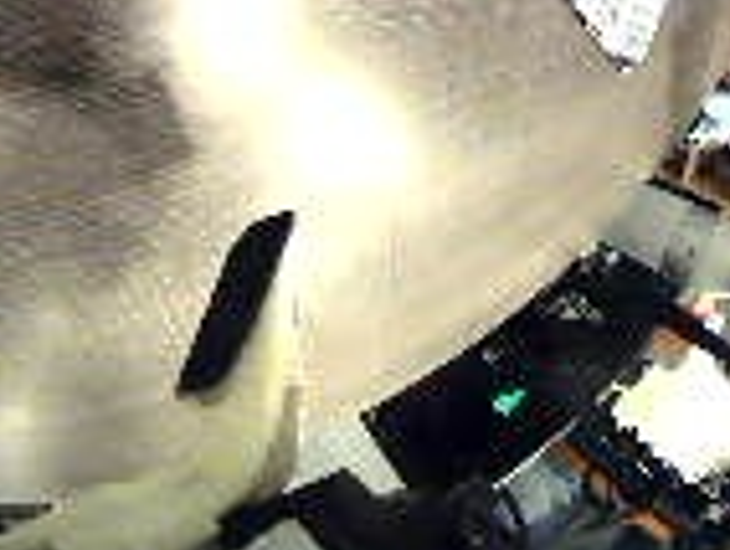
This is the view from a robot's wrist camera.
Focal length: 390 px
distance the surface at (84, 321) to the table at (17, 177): 5.9 cm
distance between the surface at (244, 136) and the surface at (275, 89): 1.7 cm
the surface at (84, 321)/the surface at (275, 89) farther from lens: the surface at (84, 321)
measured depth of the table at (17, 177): 8.3 cm
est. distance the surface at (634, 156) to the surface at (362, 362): 27.2 cm
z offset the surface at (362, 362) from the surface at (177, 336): 7.8 cm
